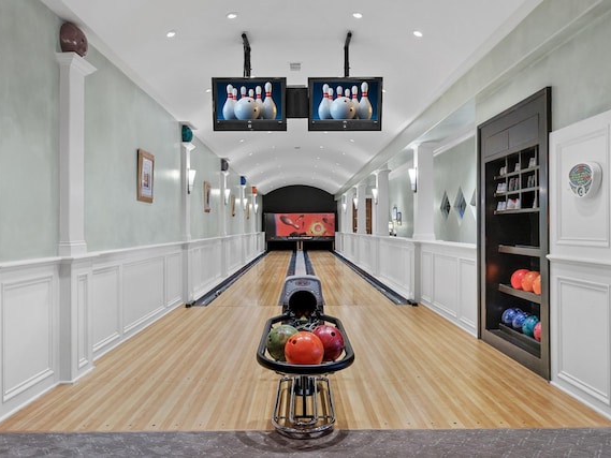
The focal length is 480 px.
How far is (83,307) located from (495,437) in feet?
11.4

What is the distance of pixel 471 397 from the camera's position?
3740 millimetres

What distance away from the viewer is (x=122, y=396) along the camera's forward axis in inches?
148

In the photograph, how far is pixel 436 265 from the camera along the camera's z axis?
290 inches

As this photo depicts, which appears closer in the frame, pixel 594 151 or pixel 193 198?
pixel 594 151

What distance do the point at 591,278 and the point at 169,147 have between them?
5918 mm

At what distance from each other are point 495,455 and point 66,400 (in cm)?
307

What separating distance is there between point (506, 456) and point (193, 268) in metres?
6.67

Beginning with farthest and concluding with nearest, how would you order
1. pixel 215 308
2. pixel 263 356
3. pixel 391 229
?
pixel 391 229
pixel 215 308
pixel 263 356

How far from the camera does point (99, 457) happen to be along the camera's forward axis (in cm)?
275

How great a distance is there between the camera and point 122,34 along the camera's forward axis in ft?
15.3

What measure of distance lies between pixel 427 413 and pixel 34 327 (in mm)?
3020

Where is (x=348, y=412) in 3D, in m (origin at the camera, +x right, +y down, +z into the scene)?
(0.31, 1.32, 3.43)

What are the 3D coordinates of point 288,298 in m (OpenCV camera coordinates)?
(-0.16, 0.66, 4.53)

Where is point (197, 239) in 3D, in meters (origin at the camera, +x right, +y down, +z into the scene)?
(-2.02, 0.20, 8.89)

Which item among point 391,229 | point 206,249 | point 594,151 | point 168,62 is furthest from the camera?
point 391,229

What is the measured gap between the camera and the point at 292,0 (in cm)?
467

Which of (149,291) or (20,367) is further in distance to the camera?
(149,291)

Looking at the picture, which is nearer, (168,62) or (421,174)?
(168,62)

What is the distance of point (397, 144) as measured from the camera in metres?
9.27

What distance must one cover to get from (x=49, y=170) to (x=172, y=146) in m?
3.73

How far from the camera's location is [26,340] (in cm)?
356

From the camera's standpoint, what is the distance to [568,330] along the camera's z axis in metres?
3.75
